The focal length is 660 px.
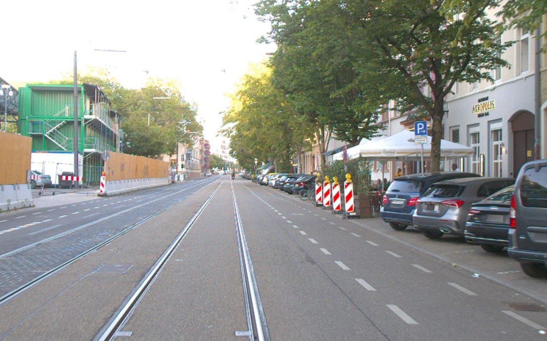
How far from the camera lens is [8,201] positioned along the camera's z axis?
25929 mm

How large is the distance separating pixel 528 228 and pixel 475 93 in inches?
804

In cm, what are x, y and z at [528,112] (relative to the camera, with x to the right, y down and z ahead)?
(934, -205, 2479)

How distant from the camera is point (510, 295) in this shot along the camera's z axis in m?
9.14

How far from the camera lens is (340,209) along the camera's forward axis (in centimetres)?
2646

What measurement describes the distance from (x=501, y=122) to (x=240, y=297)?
21.2 meters

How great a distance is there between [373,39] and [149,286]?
13.0 meters

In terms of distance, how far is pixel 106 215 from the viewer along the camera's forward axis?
929 inches

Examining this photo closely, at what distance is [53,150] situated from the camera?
56.7 m

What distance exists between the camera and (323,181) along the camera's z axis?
31673 mm

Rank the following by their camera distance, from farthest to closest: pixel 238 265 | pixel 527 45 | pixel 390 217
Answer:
1. pixel 527 45
2. pixel 390 217
3. pixel 238 265

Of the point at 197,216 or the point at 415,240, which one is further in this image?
the point at 197,216

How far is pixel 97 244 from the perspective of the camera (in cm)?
1411

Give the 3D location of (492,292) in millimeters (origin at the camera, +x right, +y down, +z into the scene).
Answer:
(3069, 1636, 9416)

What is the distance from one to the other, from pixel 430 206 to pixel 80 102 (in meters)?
49.3

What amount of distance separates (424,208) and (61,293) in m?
9.60

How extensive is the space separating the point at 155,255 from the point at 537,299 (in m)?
6.54

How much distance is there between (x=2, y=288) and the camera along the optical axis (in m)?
8.59

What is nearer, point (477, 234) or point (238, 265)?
point (238, 265)

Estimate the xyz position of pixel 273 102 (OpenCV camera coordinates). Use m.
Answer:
(0.00, -5.57, 56.61)

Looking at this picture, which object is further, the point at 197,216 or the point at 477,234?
the point at 197,216

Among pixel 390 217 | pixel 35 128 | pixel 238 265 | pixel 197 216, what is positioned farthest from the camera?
pixel 35 128

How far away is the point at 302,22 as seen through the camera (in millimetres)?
19556
